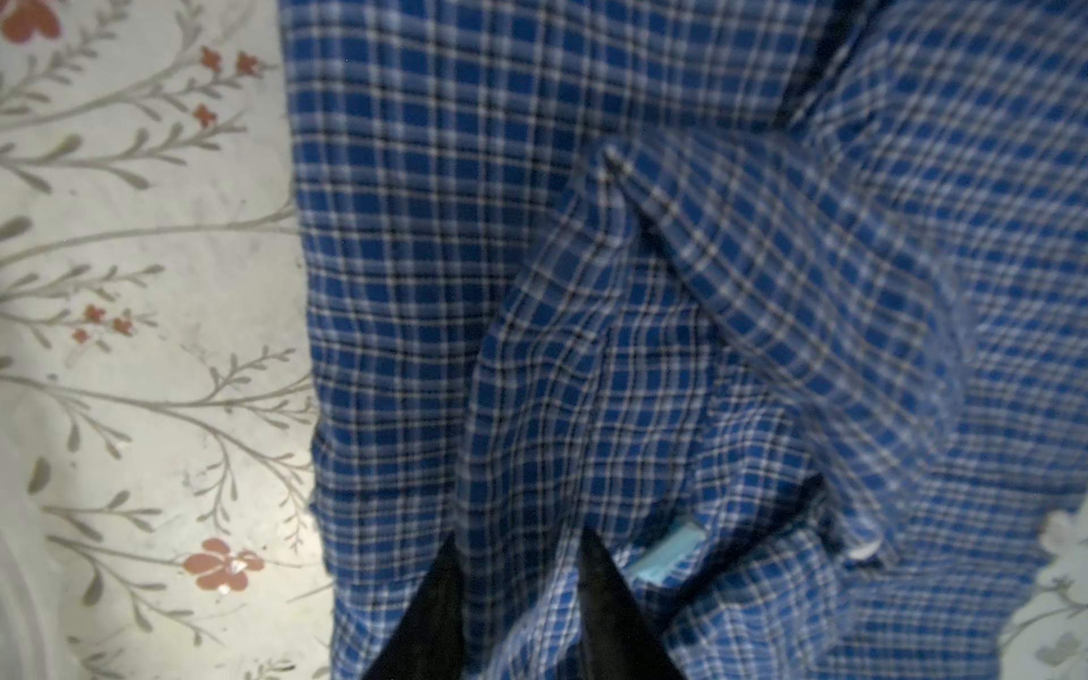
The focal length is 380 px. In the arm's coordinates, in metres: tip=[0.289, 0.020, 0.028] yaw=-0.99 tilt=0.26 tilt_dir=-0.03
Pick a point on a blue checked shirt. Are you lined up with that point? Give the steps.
Blue checked shirt: pixel (647, 294)
Going straight down, the gripper lands at: (533, 552)
Offset right in the image ≈ 0.022 m
Offset up in the image ≈ 0.061 m
Image right, in the arm's axes = (cos(yaw), sin(yaw)) = (cos(-0.99), sin(-0.99)) = (0.549, -0.836)
Image up, in the arm's axes = (-sin(yaw), cos(yaw)) = (0.836, 0.549)
Move = offset right × image right + offset up × image up = 0.022 × (0.549, -0.836) + 0.061 × (0.836, 0.549) = (0.063, 0.015) m
New position = tip + move = (0.289, 0.020) + (0.063, 0.015) = (0.352, 0.035) m
Distance to move = √(0.063² + 0.015²) = 0.065 m
Lined up (within 0.02 m)? 0.065 ≥ 0.02, so no
